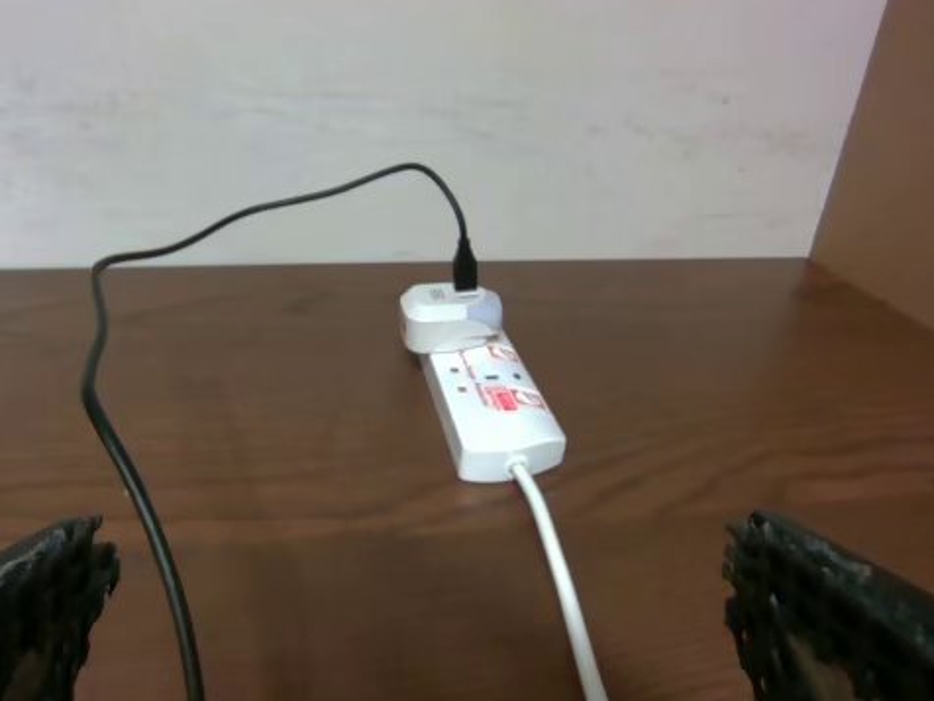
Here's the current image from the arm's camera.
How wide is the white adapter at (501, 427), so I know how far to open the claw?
About 6.2cm
